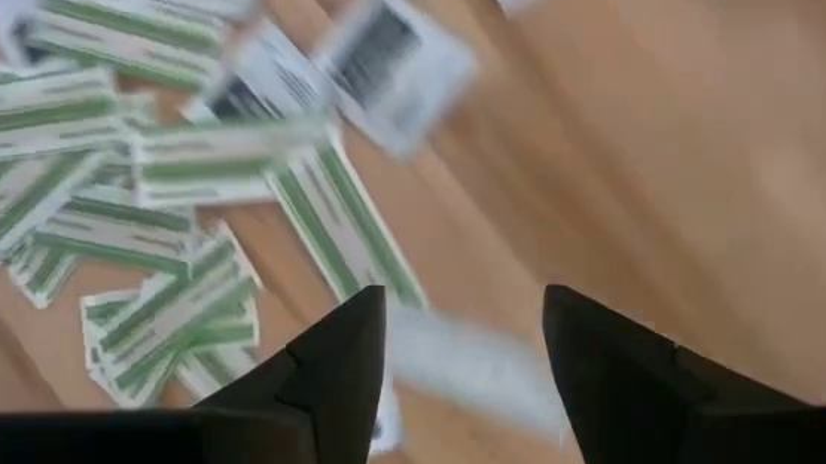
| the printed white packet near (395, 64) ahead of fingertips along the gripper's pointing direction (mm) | 108 |
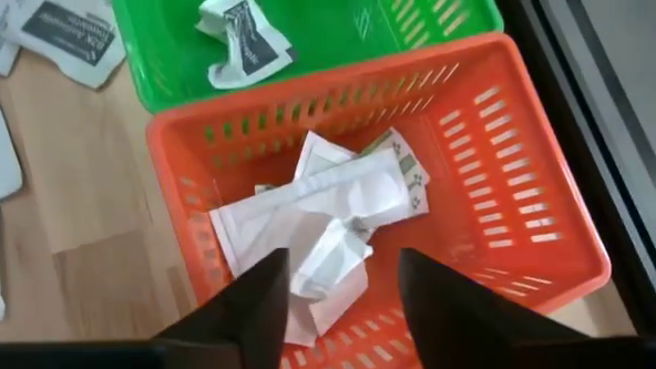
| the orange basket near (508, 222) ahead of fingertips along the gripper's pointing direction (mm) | 65 |
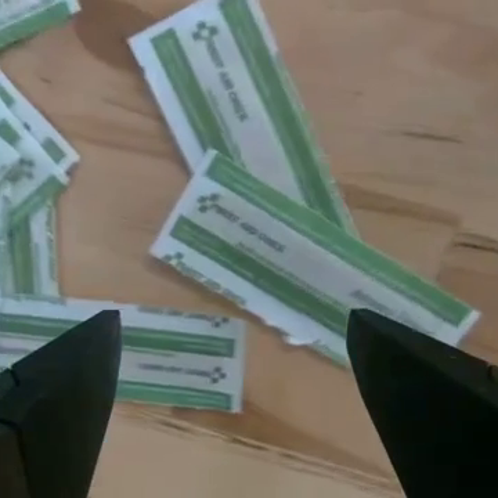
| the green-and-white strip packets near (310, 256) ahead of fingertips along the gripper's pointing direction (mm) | 25 |
